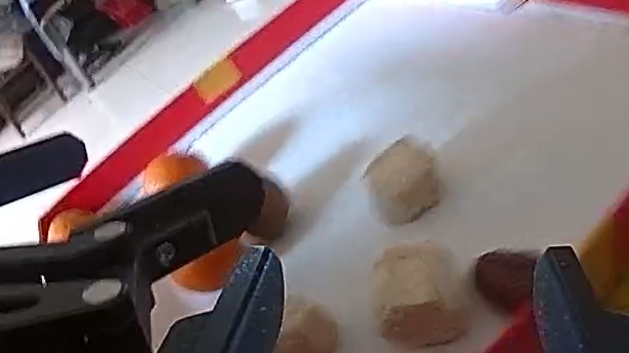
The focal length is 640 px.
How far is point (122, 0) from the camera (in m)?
3.732
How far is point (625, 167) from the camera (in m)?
0.199
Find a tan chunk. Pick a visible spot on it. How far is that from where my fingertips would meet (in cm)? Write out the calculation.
Where the fingertips would meet: at (413, 270), depth ≈ 12.9 cm
Tan chunk: at (423, 307), depth ≈ 16.1 cm
Forward = object depth − fingertip depth = 16.1 − 12.9 = 3.2 cm
Right of the fingertips ≈ 0.3 cm
Down from the fingertips ≈ 1.9 cm
Distance = √(forward² + right² + down²) = √(3.2² + 0.3² + 1.9²) = 3.7 cm
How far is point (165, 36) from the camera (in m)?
3.336
